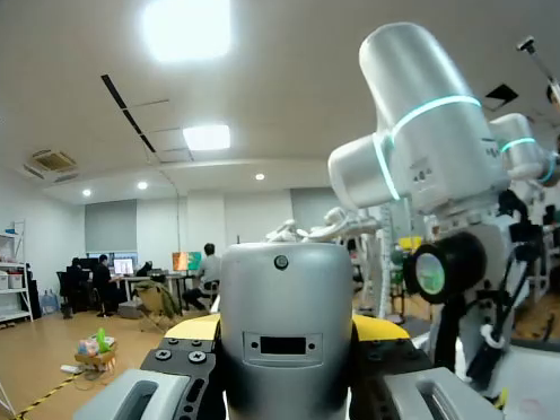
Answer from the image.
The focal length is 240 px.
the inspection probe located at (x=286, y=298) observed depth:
0.2 feet
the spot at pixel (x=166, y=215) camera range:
15.3 feet
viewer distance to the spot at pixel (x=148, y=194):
14.9 feet
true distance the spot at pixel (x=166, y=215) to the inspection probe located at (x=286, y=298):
17.0 feet
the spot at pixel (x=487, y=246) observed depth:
0.4 feet
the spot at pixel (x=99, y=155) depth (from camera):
9.2 feet
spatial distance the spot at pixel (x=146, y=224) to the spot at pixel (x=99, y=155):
6.8 feet
